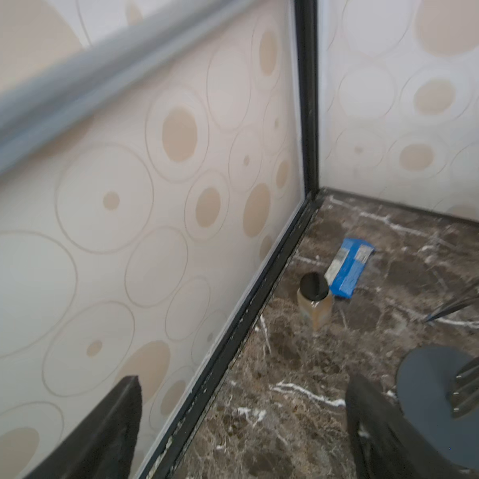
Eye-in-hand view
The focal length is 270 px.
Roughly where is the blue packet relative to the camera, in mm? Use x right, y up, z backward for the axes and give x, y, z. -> (201, -52, -510)
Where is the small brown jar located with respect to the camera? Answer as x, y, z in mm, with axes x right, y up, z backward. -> (108, -87, -400)
